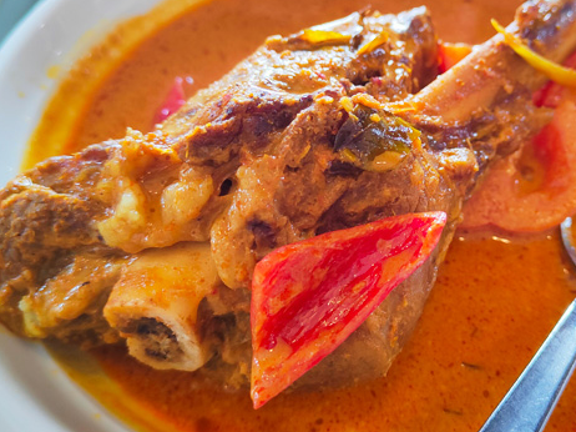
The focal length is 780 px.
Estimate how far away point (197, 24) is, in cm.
30.0
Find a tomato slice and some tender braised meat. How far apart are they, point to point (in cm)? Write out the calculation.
Tomato slice: pixel (329, 292), depth ≈ 18.7 cm
Tender braised meat: pixel (297, 160), depth ≈ 18.1 cm
Offset in the image plane ≈ 3.3 cm
Depth offset = 18.7 - 18.1 = 0.6 cm
Total distance = sqrt(offset in the image plane^2 + depth offset^2) = sqrt(3.3^2 + 0.6^2) = 3.4 cm
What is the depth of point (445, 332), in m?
0.224
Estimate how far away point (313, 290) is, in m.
0.186
